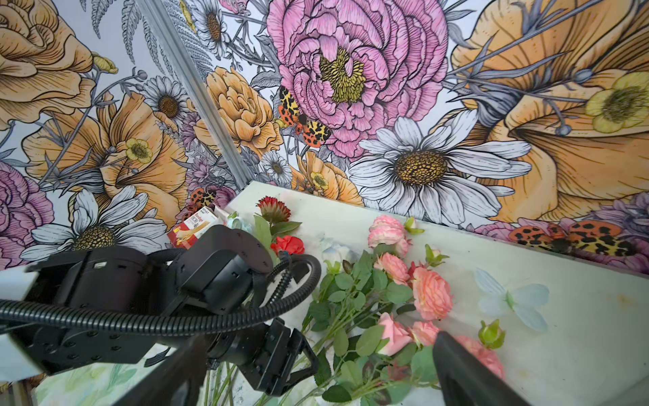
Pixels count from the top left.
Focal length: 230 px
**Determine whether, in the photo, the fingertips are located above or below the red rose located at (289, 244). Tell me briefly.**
In the photo, the fingertips are below the red rose located at (289, 244).

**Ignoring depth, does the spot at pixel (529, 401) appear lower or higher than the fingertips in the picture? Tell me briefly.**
The spot at pixel (529, 401) is lower in the picture.

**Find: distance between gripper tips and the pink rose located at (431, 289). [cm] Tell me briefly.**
Around 31.6 cm, I'd say.

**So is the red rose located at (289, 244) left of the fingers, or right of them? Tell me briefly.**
Left.

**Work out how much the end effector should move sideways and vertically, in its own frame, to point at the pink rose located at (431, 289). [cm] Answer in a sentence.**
Go 17.2 cm right and 16.9 cm down.

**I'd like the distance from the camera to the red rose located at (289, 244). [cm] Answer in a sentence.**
It's 52.0 cm away.

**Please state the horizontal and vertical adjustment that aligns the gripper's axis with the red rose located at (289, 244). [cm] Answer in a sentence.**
Shift 7.1 cm left and 20.6 cm down.

